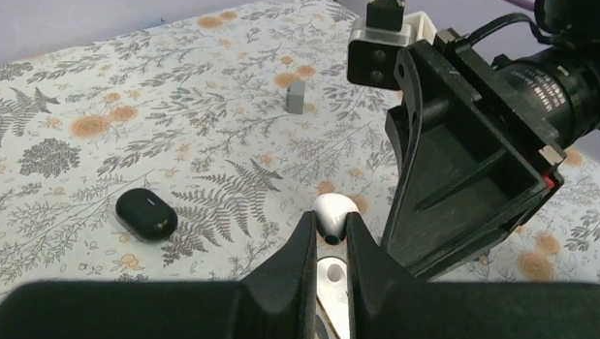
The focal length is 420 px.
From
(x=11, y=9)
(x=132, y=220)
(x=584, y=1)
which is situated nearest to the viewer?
(x=584, y=1)

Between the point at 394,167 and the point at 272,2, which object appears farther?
the point at 272,2

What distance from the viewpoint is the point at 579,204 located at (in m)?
0.48

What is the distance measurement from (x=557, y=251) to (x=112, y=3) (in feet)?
2.24

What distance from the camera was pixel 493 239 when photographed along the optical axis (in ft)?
0.68

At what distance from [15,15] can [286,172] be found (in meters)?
0.41

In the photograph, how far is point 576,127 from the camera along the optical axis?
208mm

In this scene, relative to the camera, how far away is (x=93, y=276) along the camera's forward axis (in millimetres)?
383

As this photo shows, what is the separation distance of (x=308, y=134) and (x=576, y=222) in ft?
1.13

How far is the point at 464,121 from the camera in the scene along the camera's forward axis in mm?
194

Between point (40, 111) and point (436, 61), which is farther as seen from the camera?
point (40, 111)

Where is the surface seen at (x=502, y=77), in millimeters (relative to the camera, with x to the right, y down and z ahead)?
(101, -46, 197)

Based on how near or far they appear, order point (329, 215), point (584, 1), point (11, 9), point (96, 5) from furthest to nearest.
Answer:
point (96, 5)
point (11, 9)
point (584, 1)
point (329, 215)

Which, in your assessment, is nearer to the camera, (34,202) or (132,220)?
(132,220)

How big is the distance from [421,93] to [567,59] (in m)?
0.09

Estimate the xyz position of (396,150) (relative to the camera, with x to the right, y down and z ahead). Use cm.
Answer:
(5.9, -1.1, 24.7)

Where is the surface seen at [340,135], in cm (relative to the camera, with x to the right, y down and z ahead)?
(5.4, -4.5, 54.2)

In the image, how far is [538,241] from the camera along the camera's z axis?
1.449ft

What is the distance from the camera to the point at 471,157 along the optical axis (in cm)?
19.3

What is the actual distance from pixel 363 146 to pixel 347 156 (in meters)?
0.03

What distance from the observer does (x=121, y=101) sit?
55.6 cm

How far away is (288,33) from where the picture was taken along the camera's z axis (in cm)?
71.0

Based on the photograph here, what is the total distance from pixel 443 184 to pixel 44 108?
1.704 ft
